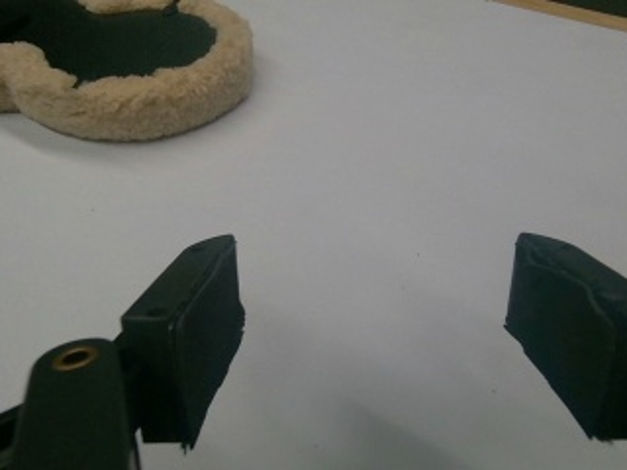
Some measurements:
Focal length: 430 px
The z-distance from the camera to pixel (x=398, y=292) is 16 cm.
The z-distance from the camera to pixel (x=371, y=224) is 19 cm.
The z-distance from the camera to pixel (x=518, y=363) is 15 cm.
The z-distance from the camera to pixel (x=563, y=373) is 8 cm.
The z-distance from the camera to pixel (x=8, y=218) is 19 cm.
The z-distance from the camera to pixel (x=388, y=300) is 16 cm.
